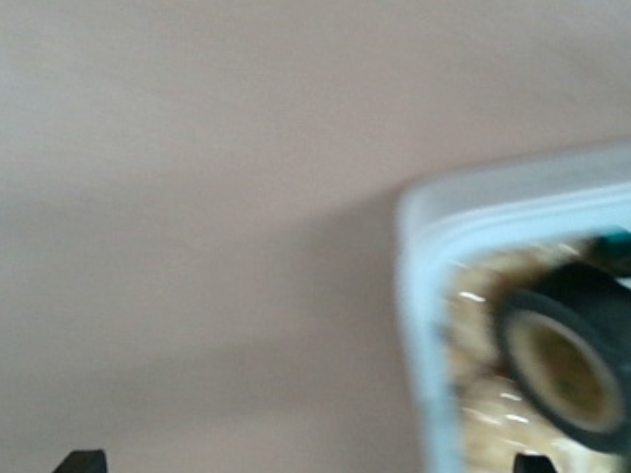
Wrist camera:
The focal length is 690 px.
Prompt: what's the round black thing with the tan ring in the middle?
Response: a roll of tape

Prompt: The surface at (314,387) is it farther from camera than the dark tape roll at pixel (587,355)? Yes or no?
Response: Yes.

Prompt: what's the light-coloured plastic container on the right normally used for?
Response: It's used for holding or storing items.

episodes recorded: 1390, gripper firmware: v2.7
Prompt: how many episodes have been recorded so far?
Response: 1390 episodes

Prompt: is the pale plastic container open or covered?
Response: open

